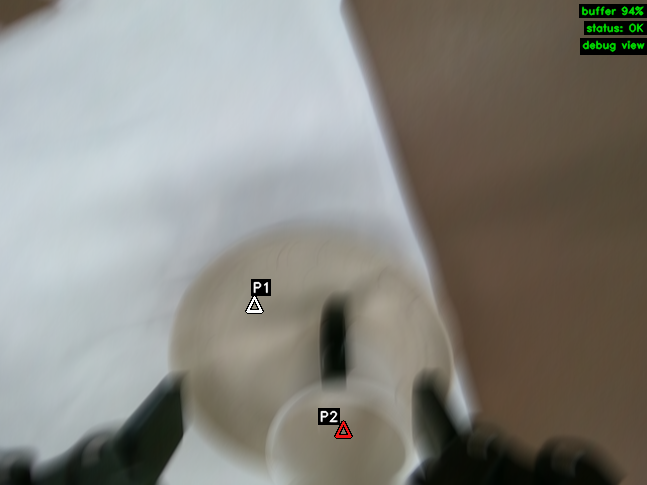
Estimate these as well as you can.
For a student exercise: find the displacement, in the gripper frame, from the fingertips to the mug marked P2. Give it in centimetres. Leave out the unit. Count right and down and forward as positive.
[+2.7, +11.3, +14.9]
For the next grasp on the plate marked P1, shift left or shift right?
left
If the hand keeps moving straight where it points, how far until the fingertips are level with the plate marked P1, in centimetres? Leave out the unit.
15.7
